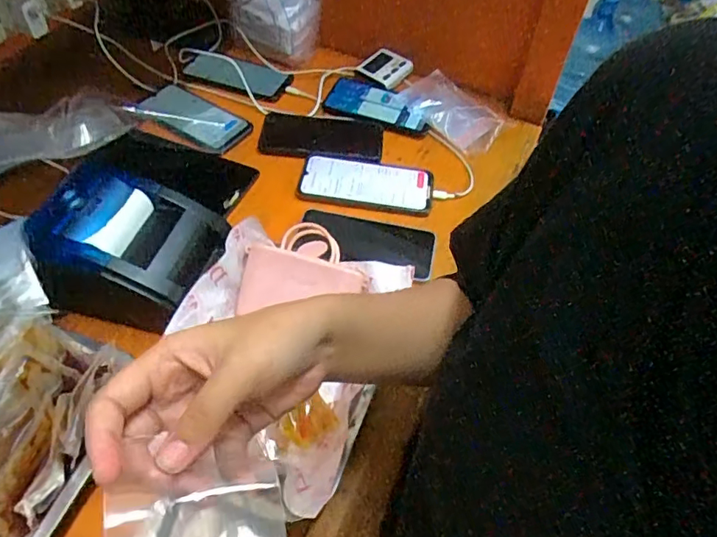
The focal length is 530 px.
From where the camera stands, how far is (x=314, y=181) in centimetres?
70.1

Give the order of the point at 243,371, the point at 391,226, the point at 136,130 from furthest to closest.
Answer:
1. the point at 136,130
2. the point at 391,226
3. the point at 243,371

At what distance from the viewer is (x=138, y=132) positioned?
0.735 metres

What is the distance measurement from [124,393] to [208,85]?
26.77 inches

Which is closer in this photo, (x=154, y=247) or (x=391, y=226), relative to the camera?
(x=154, y=247)

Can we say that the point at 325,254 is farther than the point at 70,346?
Yes

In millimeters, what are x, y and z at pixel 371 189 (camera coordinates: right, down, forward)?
(17, -104, 704)

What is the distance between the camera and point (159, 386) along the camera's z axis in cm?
26.4

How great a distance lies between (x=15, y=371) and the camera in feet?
1.396

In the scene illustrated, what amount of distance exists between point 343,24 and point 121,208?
526 millimetres

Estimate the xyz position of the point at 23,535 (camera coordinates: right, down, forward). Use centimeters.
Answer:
(-24.3, 19.4, 38.8)

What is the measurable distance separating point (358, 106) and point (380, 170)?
5.73 inches

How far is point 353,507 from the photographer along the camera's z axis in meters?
0.455

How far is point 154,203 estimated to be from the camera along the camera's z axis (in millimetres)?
551

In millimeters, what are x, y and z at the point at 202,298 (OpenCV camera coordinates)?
(-150, 29, 515)

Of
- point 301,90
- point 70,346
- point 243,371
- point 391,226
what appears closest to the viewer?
point 243,371

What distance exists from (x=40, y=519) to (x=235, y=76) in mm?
653

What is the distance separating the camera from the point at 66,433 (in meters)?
0.385

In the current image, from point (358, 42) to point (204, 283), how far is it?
57.5cm

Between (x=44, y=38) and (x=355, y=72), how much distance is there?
1.529ft

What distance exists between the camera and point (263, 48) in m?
0.861

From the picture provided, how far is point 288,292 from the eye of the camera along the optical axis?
524 mm

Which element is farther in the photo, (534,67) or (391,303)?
(534,67)
